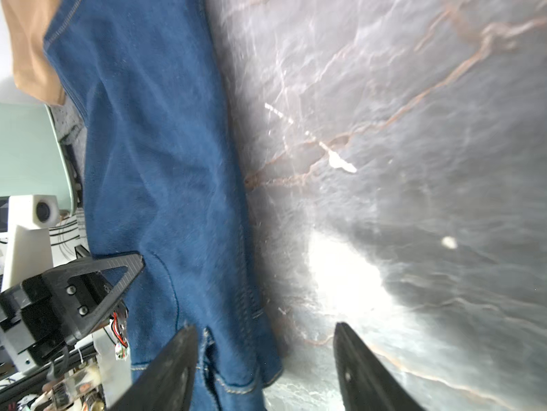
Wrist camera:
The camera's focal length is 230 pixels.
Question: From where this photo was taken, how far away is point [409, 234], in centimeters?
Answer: 10.4 cm

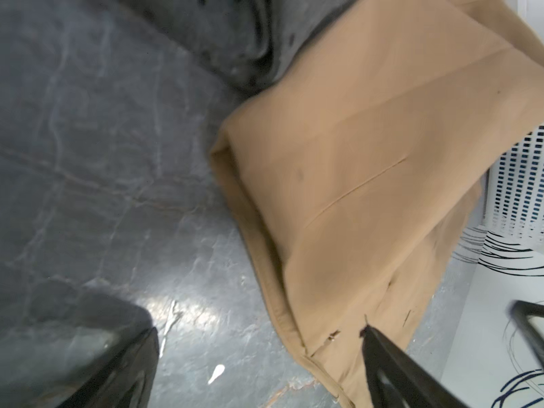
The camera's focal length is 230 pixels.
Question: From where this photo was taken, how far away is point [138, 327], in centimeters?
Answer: 9.1 cm

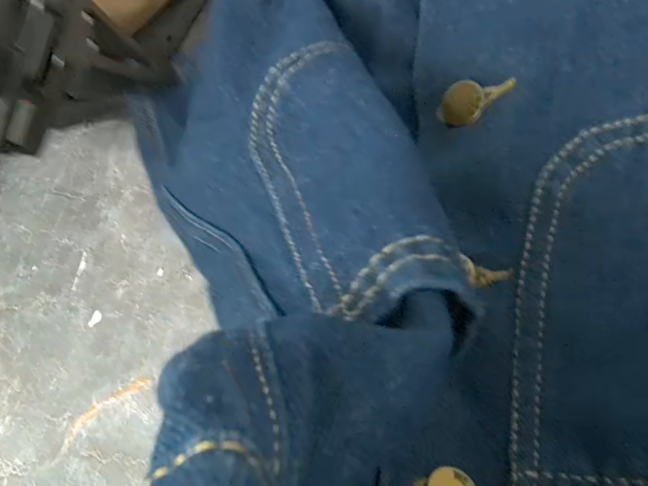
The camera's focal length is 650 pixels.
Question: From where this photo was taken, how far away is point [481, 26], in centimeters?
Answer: 26.5 cm

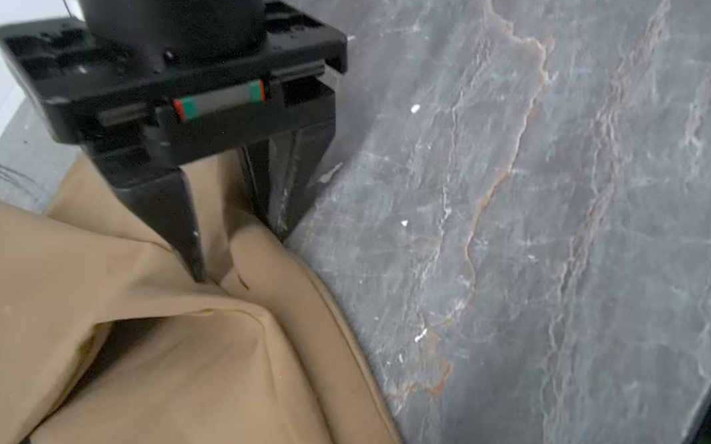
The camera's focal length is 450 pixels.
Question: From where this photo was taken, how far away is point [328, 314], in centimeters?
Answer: 19.6 cm

